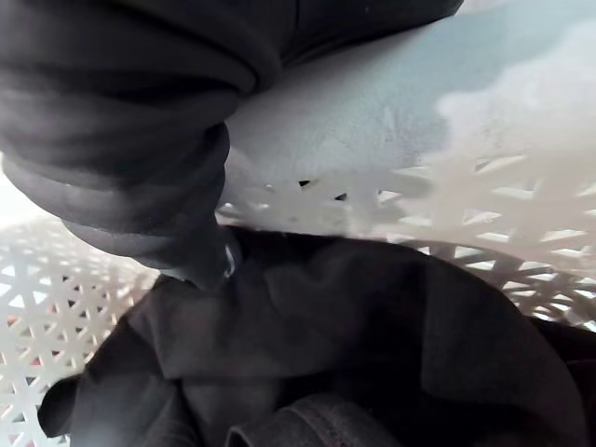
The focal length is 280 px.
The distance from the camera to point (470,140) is 6 cm.
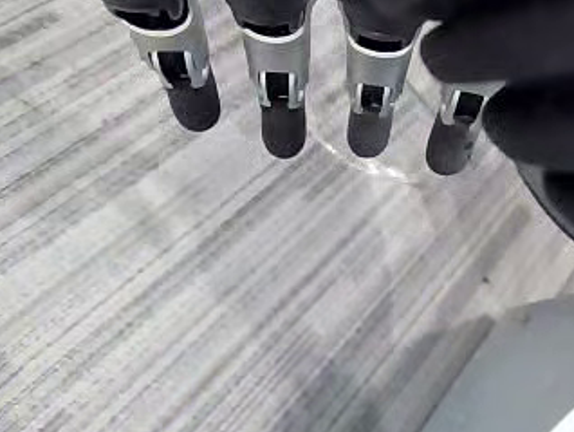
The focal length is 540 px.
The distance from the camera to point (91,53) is 62 cm.
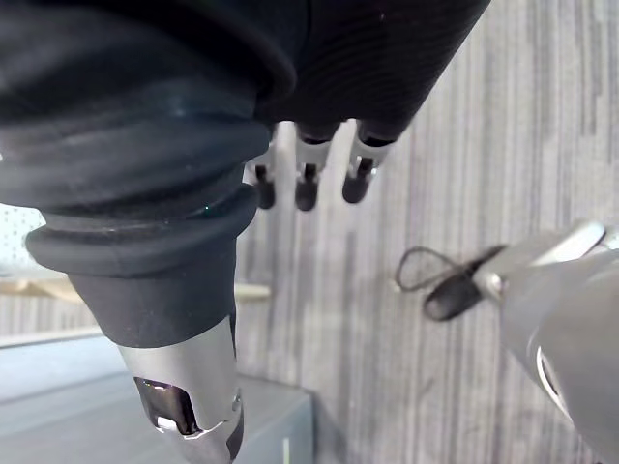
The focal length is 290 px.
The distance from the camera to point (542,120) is 56 cm.
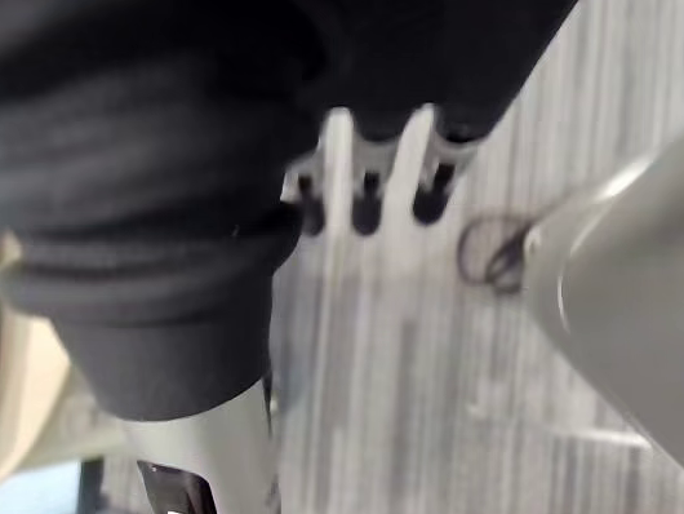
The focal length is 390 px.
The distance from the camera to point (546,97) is 60 cm.
